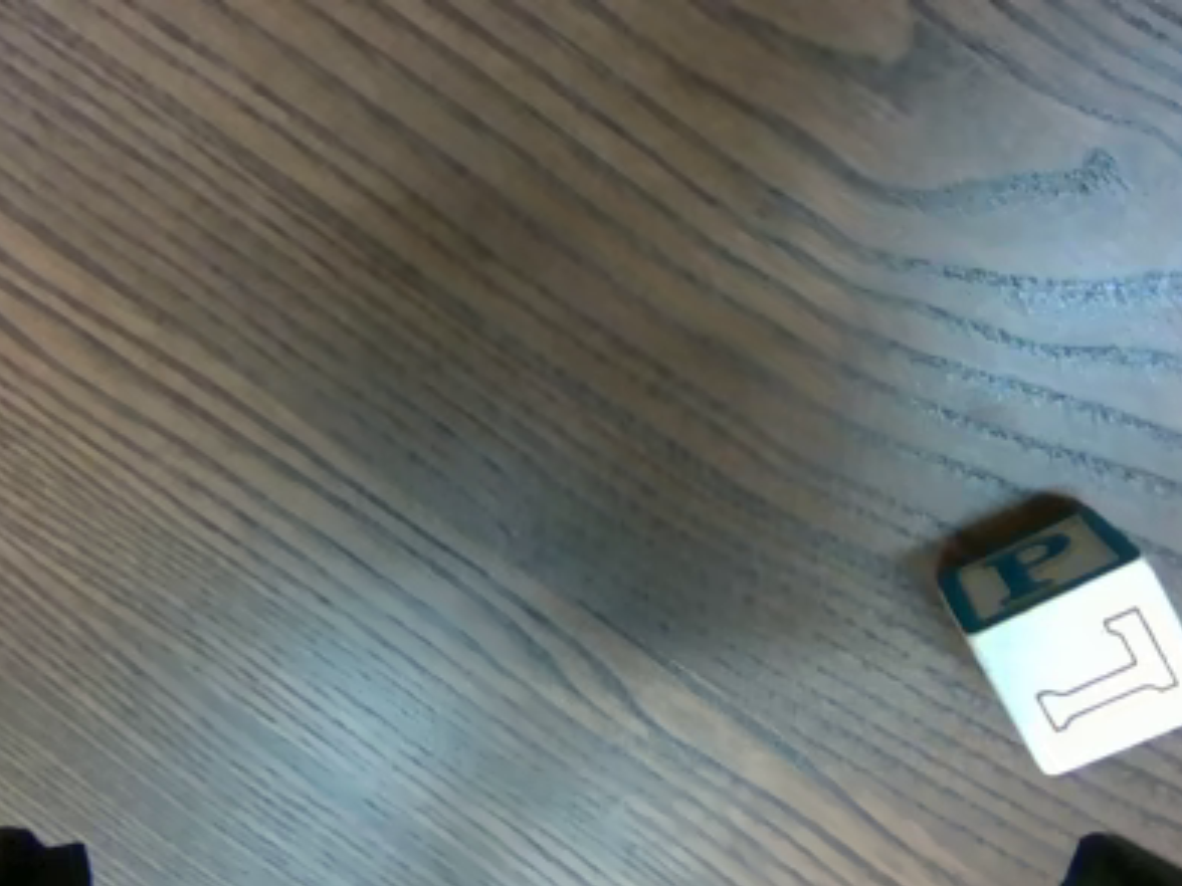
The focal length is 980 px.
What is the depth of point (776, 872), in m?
0.22
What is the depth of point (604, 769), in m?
0.22
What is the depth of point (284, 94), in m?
0.18
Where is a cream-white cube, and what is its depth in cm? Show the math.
Location: (1059, 607)
Edges: (1024, 537), (1132, 743)
Size in the image = √((1132 - 1024)² + (743 - 537)²) = 233 px
Real size ≈ 3.9 cm
Distance = focal length · real size / size in the image = 980 · 3.9 / 233 = 16.4 cm
